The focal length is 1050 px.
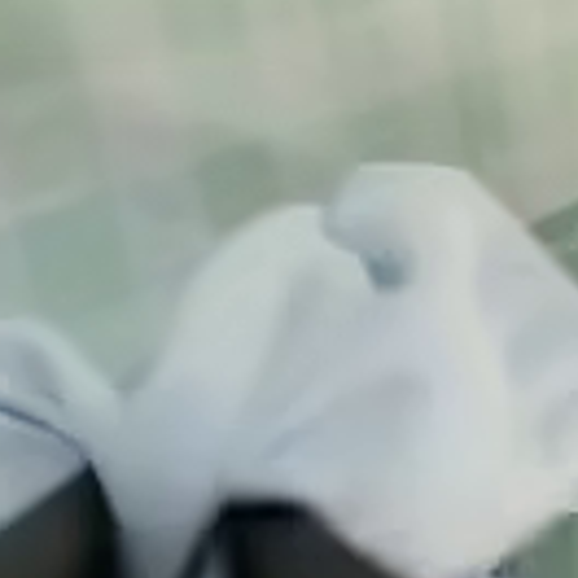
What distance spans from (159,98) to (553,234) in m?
0.239

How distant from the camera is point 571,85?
0.536 meters

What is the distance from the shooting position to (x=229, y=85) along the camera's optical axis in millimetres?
391

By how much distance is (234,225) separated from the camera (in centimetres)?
39.0

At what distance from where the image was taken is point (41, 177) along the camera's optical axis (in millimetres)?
335

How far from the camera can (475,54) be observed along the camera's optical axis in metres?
0.485

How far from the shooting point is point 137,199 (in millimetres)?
361

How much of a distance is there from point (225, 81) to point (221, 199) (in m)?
0.044

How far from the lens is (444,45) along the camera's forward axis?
0.470 meters

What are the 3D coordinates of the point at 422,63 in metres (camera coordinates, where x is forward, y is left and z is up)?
(0.461, -0.056, 0.096)

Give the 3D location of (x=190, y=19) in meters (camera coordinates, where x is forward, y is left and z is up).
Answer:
(0.380, 0.035, 0.097)

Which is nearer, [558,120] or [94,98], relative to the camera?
[94,98]

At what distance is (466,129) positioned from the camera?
482 millimetres

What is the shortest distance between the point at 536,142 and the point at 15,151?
278 millimetres

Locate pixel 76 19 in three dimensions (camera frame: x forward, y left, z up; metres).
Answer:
(0.347, 0.070, 0.089)

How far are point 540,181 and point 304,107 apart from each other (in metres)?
0.158

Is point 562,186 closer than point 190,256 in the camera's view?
No

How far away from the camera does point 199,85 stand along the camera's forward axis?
1.251 ft

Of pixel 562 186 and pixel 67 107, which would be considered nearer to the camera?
pixel 67 107

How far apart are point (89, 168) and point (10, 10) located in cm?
5.6

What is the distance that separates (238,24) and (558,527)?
0.306 meters
